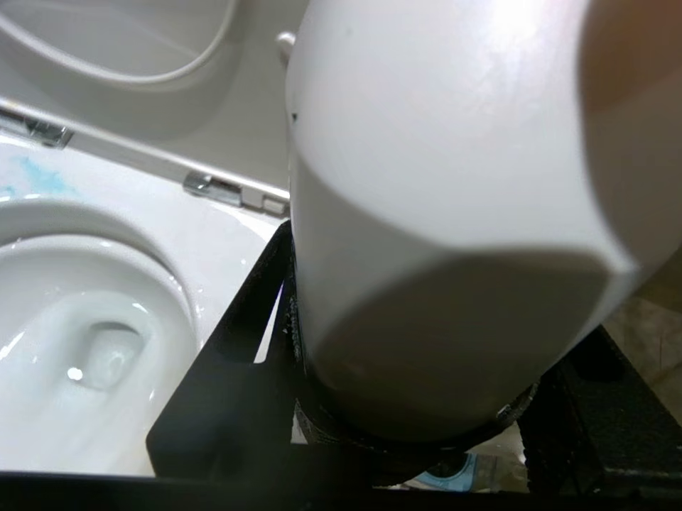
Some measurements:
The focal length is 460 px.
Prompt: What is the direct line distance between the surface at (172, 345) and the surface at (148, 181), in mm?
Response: roughly 175 mm

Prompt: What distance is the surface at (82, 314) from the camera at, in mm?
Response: roughly 506 mm

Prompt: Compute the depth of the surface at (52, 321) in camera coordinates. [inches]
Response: roughly 19.5 in

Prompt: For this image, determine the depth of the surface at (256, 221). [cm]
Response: roughly 43.8 cm

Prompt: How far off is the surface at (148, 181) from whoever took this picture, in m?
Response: roughly 0.430 m

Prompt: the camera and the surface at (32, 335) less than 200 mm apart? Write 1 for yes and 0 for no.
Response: 0

